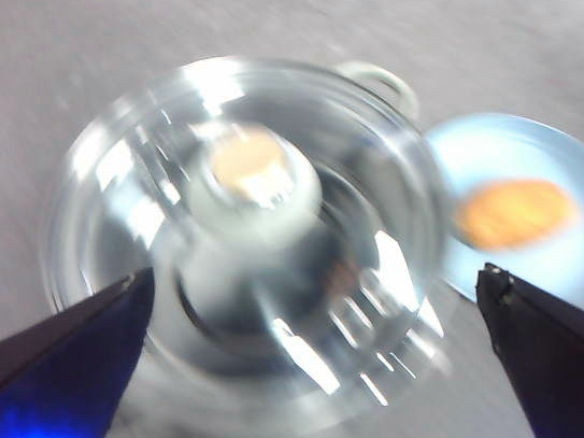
The remaining forward travel before the fingers are even with the lid at (127, 193) is 194 mm.
In this image, the potato at (514, 212) sits on the gripper's right.
Relative to the jaws, the side-to-side position of the lid at (127, 193) is 129 mm to the left.
